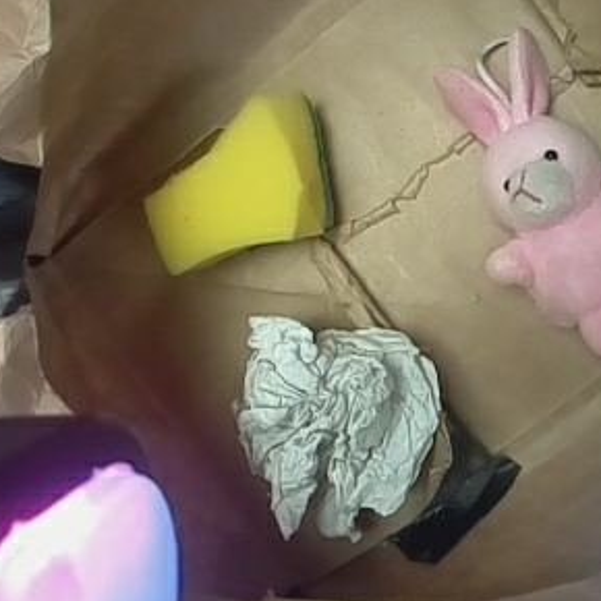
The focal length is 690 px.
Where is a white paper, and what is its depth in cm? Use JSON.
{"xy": [334, 421], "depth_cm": 20.3}
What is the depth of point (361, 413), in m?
0.20
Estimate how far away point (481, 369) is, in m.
0.24
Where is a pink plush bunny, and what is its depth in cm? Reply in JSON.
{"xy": [568, 222], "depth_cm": 20.4}
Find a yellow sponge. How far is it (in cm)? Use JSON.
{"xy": [243, 181], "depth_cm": 20.8}
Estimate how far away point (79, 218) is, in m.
0.25
